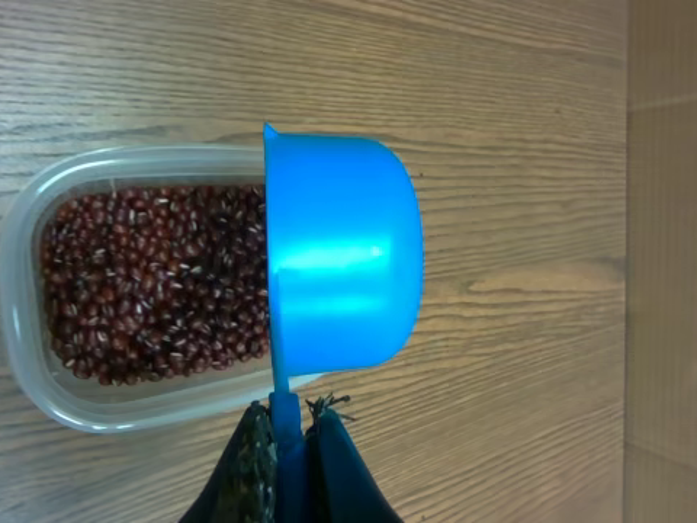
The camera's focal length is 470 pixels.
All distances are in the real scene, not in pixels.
**How far is it from the spot at pixel 440,25 over to the spot at pixel 474,362? No need to be exact.**
0.28 metres

**Which has the lower depth value, the spot at pixel 474,362 or the spot at pixel 556,394?**
The spot at pixel 474,362

**Guess how far the spot at pixel 619,161 is from the lens. No need to be exact.**
0.53 metres

**Measure the straight-line distance from the spot at pixel 657,119 to the spot at pixel 619,161. No need to be exact.**
0.05 metres

**When you look at this picture and think about how far things are from the camera, which would you say is nearer, the spot at pixel 490,208 or the spot at pixel 643,352?**
The spot at pixel 490,208

**Is the spot at pixel 657,119 less than 0.4 metres out from the lens?**
No

**Is the spot at pixel 440,25 nearer than 0.2 metres to the camera or not?**
No

**Determine the distance from the spot at pixel 490,208 to the spot at pixel 643,352. No need to be exact.**
0.29 metres

